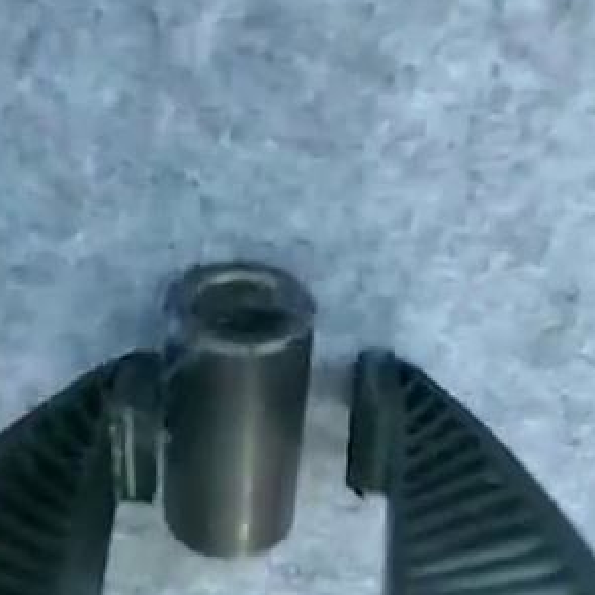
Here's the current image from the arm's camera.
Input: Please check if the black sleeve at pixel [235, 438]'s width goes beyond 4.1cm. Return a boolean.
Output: false
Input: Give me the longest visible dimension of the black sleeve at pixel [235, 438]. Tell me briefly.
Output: I make the black sleeve at pixel [235, 438] about 3.7cm.
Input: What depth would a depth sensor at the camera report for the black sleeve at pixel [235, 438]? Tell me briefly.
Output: Somewhere near 10.6cm.
